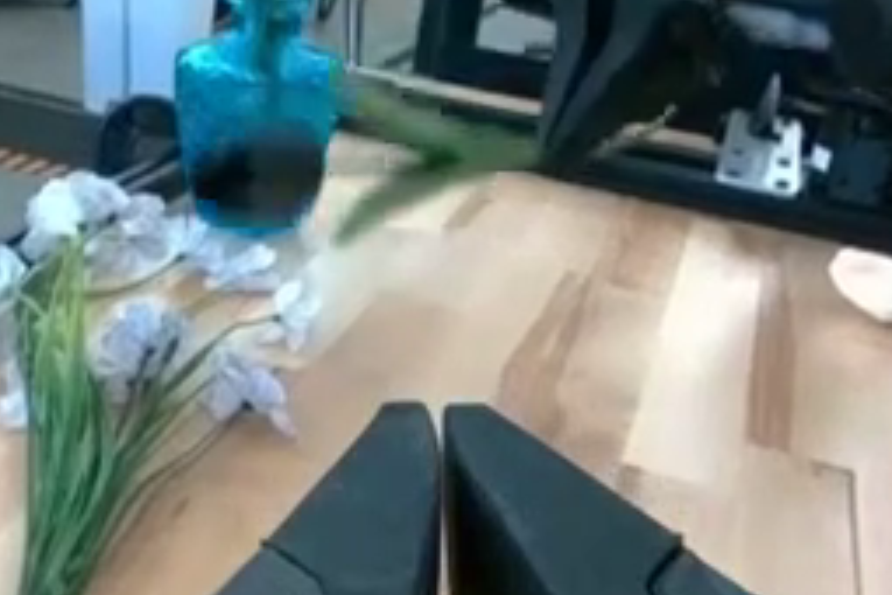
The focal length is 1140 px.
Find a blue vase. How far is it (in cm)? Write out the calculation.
Pixel: (253, 78)
Edges: (176, 110), (337, 110)
Size in the image = 337 − 176 = 161 px
True size ≈ 8.3 cm
Depth = focal length × true size ÷ size in the image = 1140 × 8.3 ÷ 161 = 58.8 cm
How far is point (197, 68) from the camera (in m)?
0.579
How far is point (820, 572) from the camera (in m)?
0.390
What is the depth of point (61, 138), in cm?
327.1
